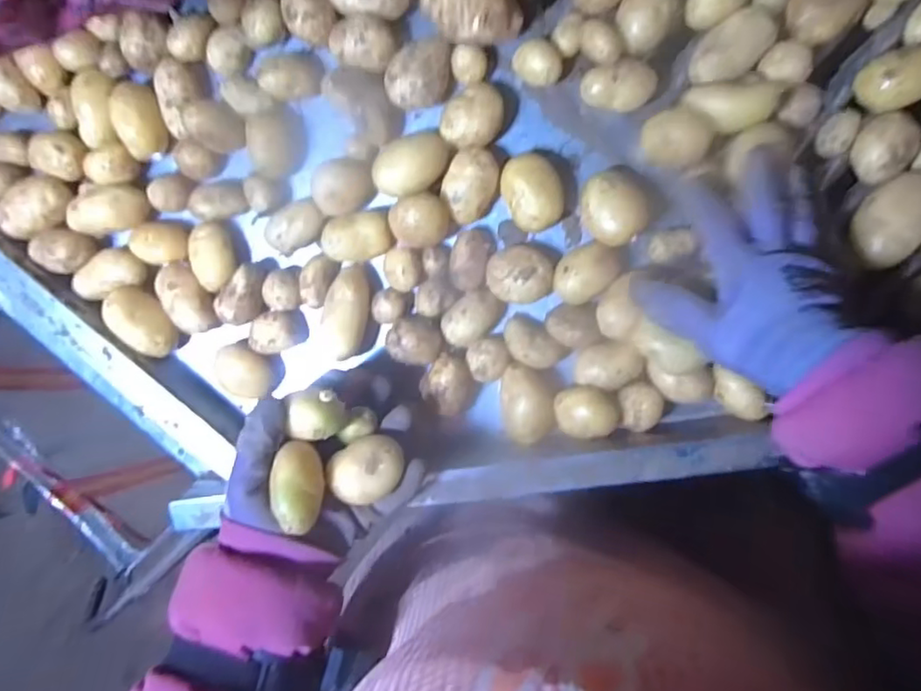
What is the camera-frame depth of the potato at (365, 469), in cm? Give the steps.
Edges: (326, 468), (404, 467)
Actual size parallel to the image plane ≈ 5.1 cm
Size in pixels = √((404 − 326)² + (468 − 467)²) = 78 px
Focal length ≈ 630 px
Depth = focal length × actual size ÷ size in pixels = 630 × 5.1 ÷ 78 = 41.2 cm
